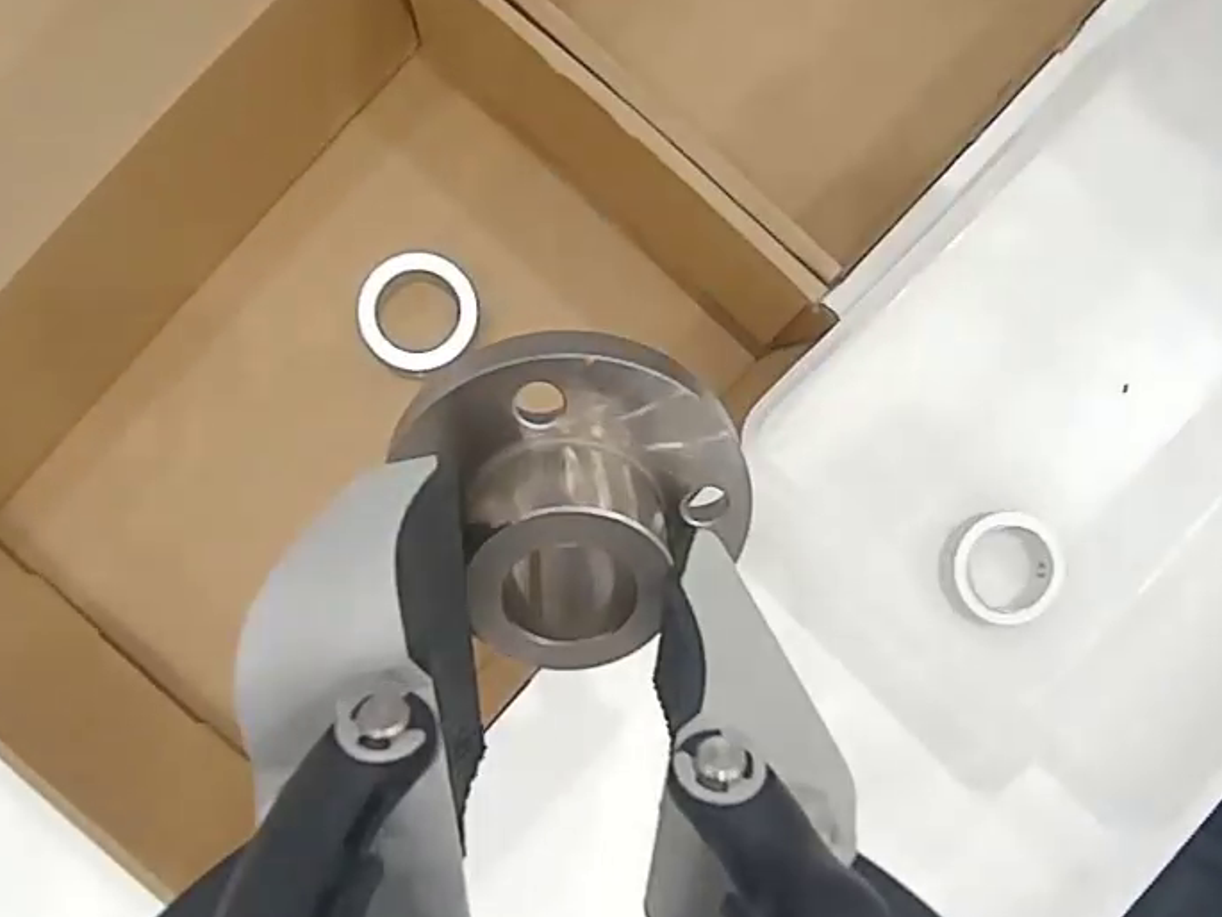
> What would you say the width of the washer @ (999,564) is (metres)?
0.054m
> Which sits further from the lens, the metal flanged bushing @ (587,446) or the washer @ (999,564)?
the washer
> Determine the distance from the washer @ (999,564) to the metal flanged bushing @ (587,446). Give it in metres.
0.315m
